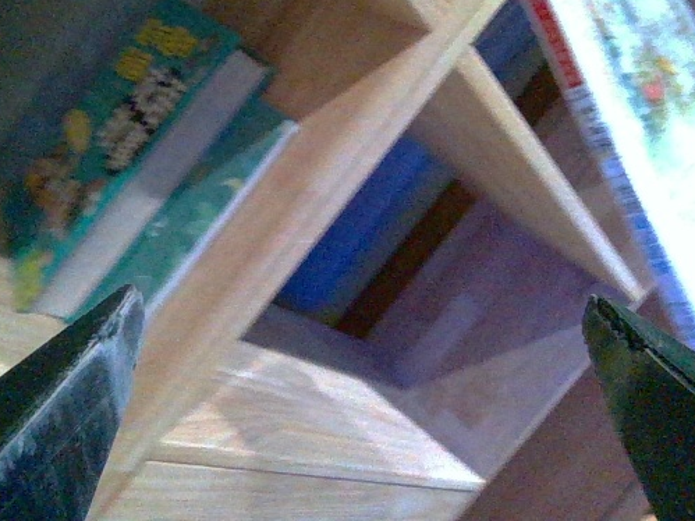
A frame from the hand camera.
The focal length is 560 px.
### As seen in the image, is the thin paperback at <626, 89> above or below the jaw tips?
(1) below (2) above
(2) above

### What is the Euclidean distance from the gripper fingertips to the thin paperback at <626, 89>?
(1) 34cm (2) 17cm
(2) 17cm

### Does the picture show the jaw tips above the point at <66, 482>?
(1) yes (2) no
(1) yes

